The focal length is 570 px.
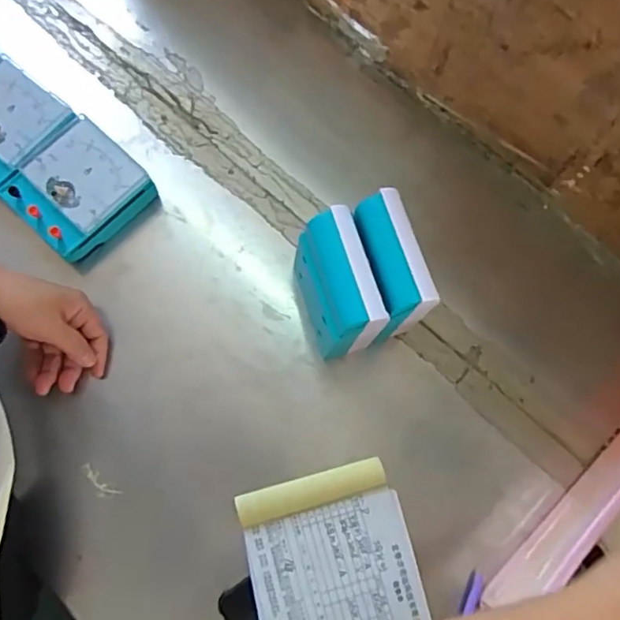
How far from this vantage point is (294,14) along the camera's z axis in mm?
669

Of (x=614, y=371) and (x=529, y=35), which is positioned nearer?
(x=529, y=35)

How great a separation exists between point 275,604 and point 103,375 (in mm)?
252

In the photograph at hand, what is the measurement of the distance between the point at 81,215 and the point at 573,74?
0.445 meters

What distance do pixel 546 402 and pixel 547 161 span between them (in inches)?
9.16

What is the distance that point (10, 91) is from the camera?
1.870 feet

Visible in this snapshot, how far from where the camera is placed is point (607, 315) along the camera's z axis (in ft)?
1.929

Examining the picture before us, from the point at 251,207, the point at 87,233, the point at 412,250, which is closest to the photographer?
the point at 412,250

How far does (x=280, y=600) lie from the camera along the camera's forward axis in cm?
47.8

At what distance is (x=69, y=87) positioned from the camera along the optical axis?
61.1cm

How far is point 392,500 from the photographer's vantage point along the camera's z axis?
19.80 inches

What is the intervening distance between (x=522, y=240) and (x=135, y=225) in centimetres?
39.9

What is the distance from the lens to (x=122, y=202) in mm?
548

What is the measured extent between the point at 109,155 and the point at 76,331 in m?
0.177

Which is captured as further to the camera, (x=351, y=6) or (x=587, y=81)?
(x=351, y=6)

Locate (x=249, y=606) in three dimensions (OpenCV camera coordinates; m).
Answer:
(-0.050, 0.247, 0.477)

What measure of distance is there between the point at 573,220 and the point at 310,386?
1.042 feet

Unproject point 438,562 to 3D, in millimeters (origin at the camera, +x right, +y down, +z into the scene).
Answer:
(113, 222, 511)

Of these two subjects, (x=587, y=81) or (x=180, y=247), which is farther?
(x=180, y=247)

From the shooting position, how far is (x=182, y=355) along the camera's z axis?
53.5cm

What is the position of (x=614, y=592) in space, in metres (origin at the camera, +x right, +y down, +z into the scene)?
(0.176, 0.164, 0.340)

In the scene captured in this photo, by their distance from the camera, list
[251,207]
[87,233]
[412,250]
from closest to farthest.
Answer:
[412,250] < [87,233] < [251,207]

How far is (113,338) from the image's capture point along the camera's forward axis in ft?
1.773
